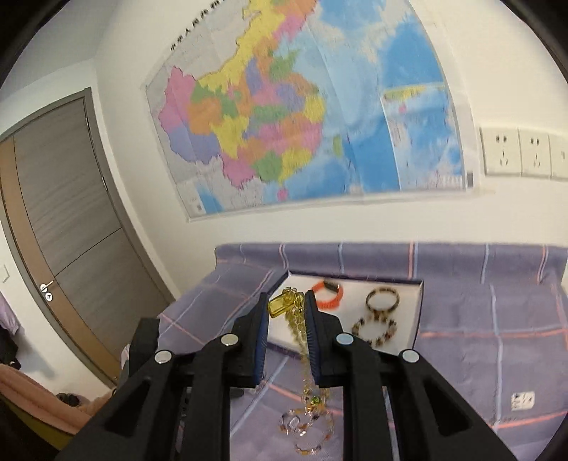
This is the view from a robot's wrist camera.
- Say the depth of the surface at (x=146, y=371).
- 5.4 cm or so.
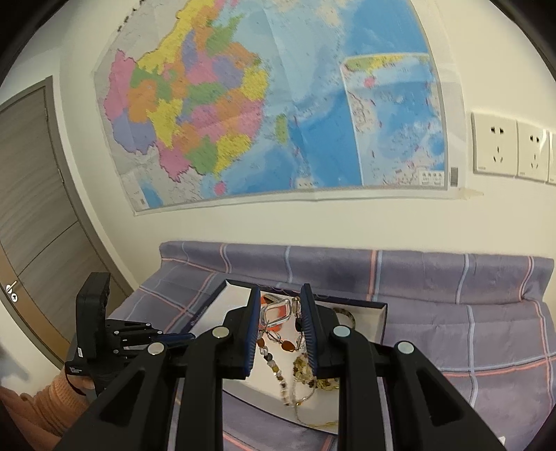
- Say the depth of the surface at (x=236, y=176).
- 38.3 cm or so.
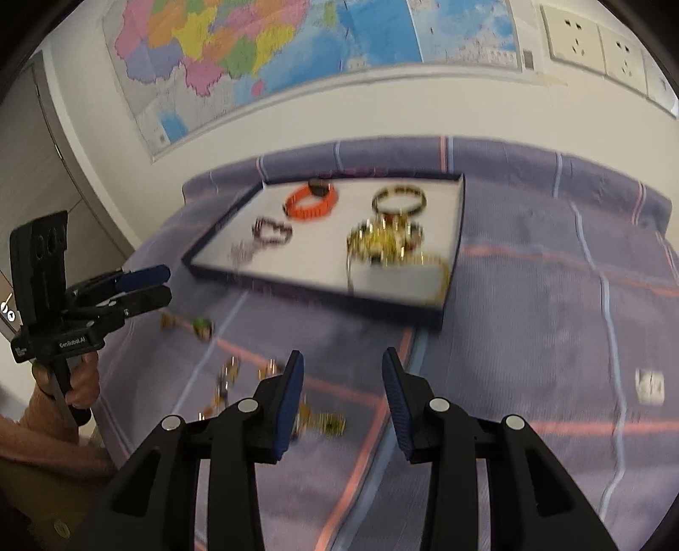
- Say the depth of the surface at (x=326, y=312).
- 20.7 cm or so.
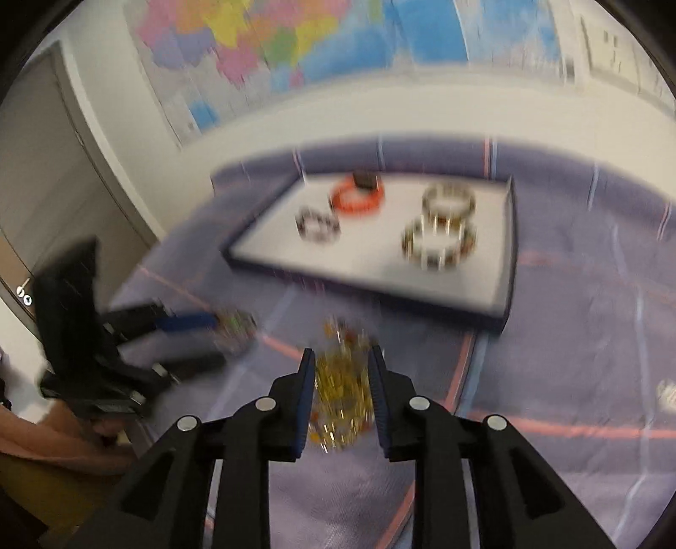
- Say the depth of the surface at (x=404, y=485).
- 11.7 cm or so.
